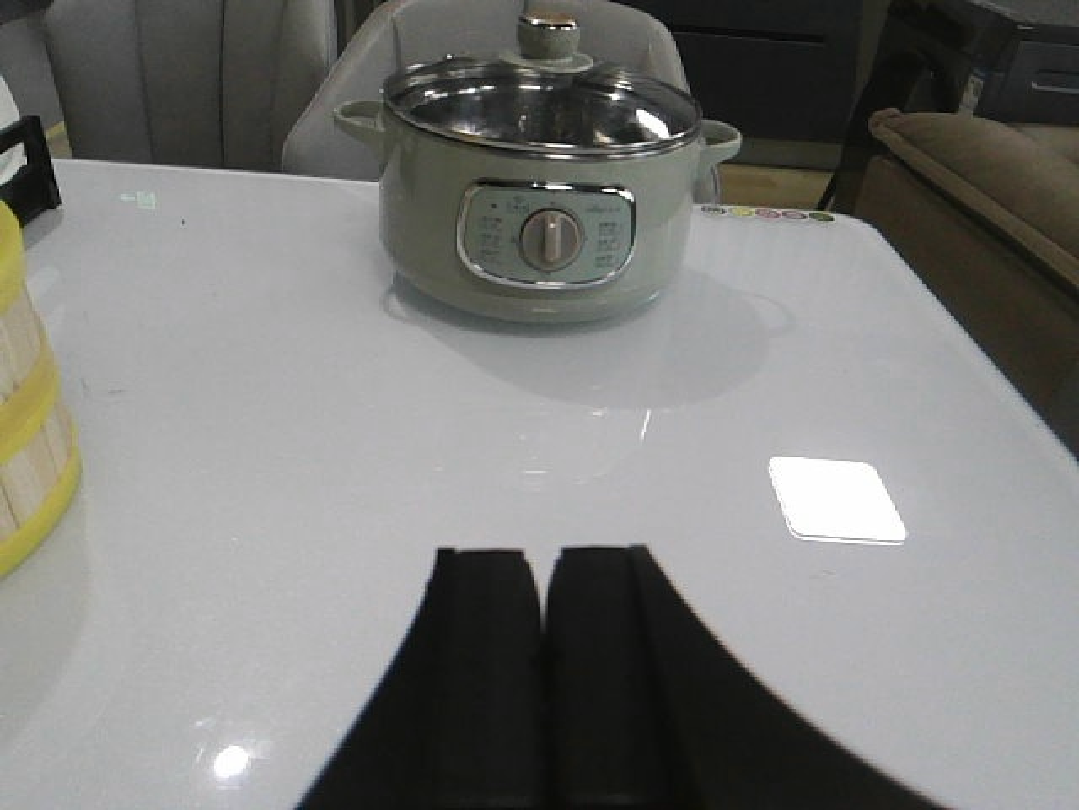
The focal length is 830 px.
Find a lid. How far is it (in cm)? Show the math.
Position in the image: (545, 100)
Edge pixels: (385, 86), (671, 86)
Size in the image = 671 − 385 = 286 px
Actual size ≈ 22.5 cm
Depth = focal length × actual size / size in the image = 830 × 22.5 / 286 = 65.3 cm
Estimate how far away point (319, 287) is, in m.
0.65
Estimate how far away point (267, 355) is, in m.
0.56
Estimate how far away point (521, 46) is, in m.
0.60
